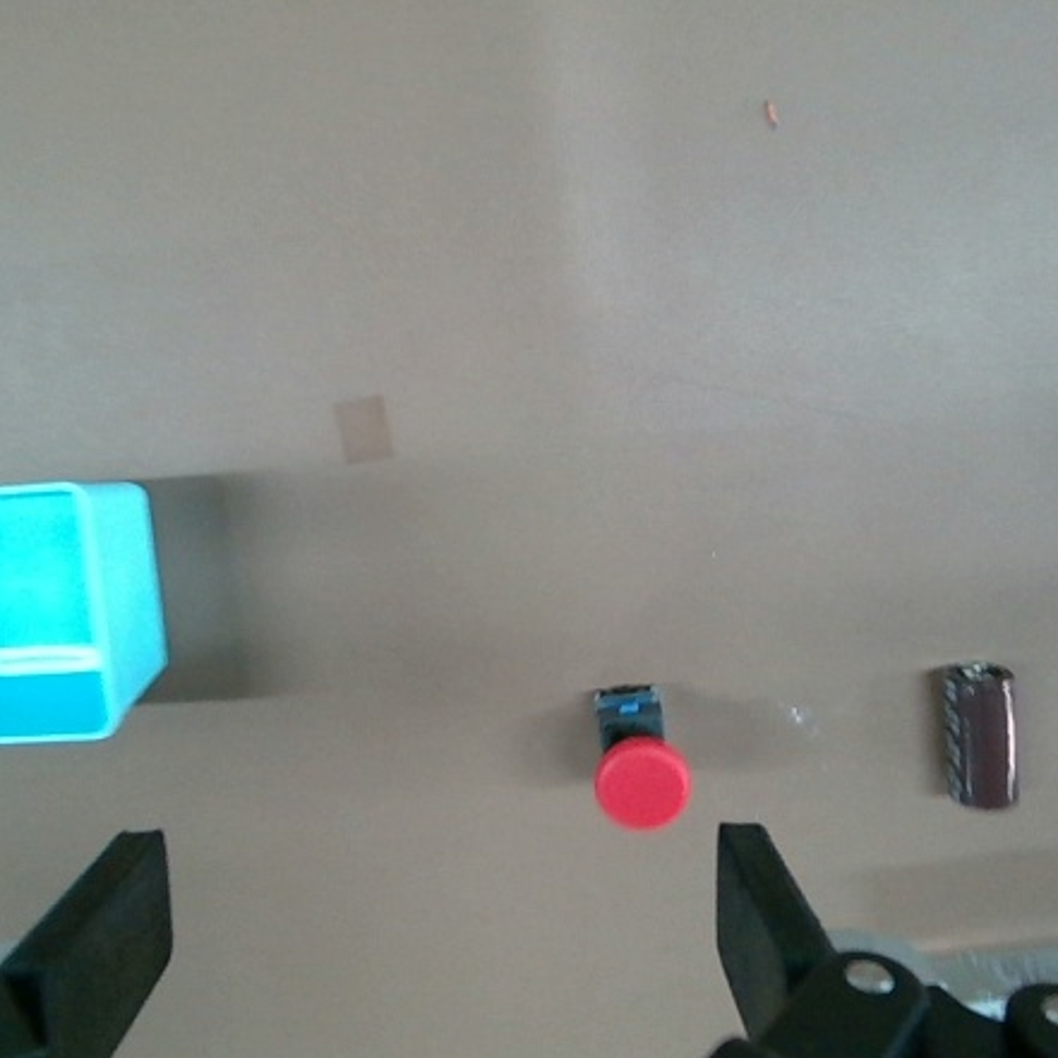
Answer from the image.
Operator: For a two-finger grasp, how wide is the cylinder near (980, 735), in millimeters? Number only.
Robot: 30
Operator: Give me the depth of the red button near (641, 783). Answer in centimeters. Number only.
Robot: 37.6
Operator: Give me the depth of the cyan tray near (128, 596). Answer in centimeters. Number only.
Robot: 41.2
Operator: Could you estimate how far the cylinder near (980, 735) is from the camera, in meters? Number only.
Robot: 0.427
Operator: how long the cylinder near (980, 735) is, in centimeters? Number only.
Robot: 6.6
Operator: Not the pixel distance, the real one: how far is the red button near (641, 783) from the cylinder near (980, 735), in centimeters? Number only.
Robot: 17.2
